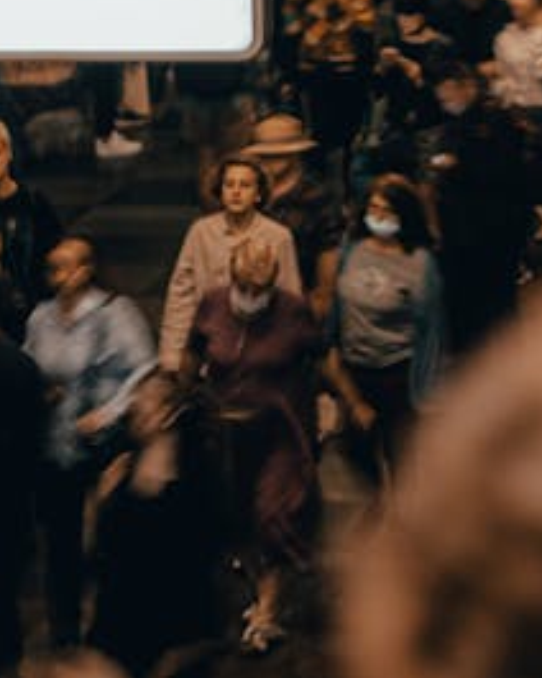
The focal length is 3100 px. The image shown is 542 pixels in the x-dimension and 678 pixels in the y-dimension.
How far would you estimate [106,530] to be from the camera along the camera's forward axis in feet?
22.4

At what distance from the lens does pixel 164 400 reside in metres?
6.79

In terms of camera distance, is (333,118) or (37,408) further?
(333,118)

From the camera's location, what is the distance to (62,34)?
9.72m

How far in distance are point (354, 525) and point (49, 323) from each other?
239cm

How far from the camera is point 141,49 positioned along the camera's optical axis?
31.7ft

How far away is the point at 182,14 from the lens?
959 cm

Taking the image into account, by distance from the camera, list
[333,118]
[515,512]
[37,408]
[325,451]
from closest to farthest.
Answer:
[515,512]
[37,408]
[325,451]
[333,118]

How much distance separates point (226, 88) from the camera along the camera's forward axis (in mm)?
16937

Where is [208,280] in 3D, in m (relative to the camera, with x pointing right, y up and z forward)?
(-0.18, 0.17, 8.92)

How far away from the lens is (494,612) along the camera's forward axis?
1.01 metres

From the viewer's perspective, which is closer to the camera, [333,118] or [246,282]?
[246,282]

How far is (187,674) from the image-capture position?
6980 mm

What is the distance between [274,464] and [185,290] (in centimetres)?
78

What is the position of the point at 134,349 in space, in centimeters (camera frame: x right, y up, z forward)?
(-34, -3, 780)

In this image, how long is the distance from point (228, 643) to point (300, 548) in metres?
0.56

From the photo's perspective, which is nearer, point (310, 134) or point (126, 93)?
point (310, 134)

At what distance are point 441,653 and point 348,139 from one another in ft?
45.1

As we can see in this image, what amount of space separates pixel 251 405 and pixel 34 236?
169 centimetres

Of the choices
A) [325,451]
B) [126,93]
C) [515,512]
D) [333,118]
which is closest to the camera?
[515,512]

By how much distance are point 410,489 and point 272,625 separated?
7.79 metres

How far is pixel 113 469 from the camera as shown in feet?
22.6

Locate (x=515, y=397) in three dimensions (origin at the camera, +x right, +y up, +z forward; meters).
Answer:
(0.08, -0.02, 1.05)
